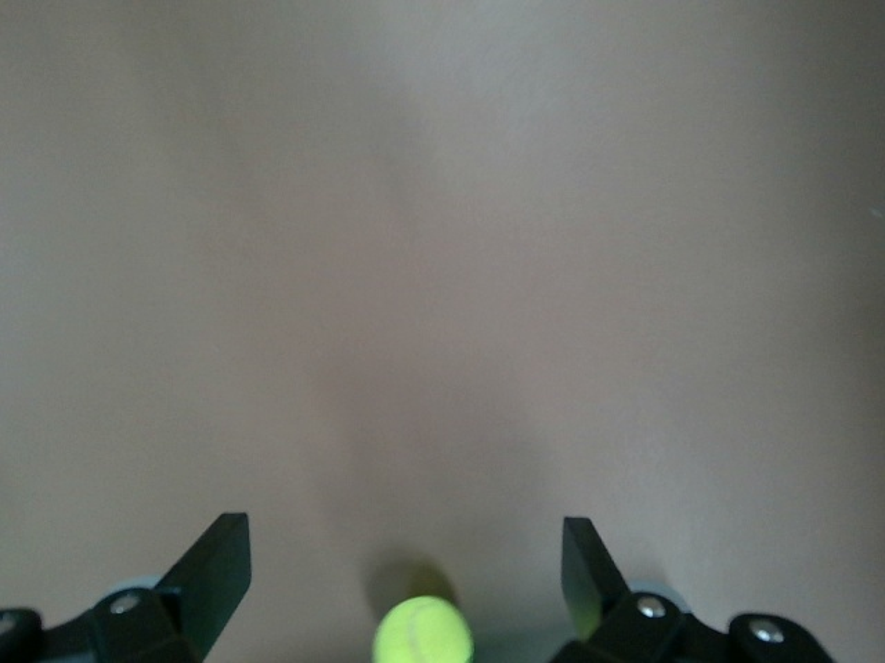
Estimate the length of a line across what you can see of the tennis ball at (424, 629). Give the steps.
Physical span ≈ 6.7 cm
Edges: (376, 629), (469, 629)
Span in the image = 469 − 376 = 93 px
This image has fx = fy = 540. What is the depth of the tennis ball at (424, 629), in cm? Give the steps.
Distance = focal length × physical span / span in the image = 540 × 6.7 / 93 = 38.9 cm
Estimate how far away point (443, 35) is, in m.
0.346
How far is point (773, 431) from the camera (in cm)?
36.8
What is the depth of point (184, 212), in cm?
38.3
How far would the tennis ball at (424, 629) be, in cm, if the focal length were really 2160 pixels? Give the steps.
Distance = focal length × physical span / span in the image = 2160 × 6.7 / 93 = 155.6 cm
